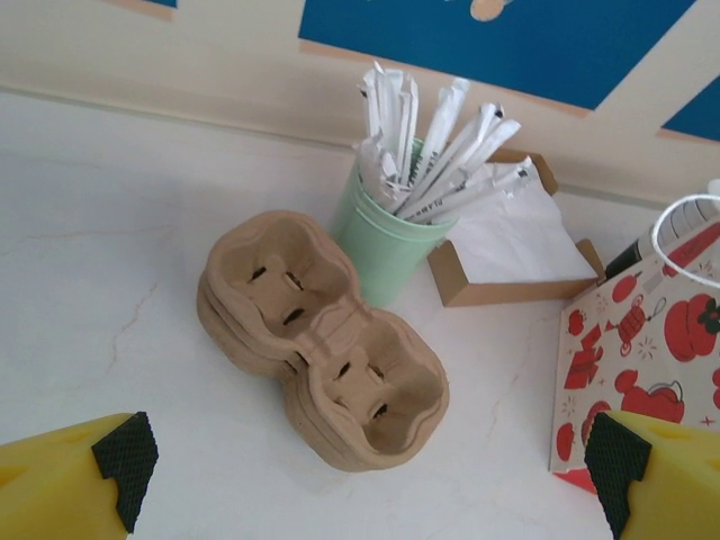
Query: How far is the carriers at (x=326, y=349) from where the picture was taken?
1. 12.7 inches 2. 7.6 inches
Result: 1. 12.7 inches
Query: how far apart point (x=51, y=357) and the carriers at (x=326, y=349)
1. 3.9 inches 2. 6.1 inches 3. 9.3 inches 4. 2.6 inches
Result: 3. 9.3 inches
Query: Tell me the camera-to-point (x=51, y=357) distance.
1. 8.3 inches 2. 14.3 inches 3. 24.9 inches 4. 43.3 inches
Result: 2. 14.3 inches
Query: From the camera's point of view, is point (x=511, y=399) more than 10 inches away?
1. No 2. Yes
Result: 2. Yes
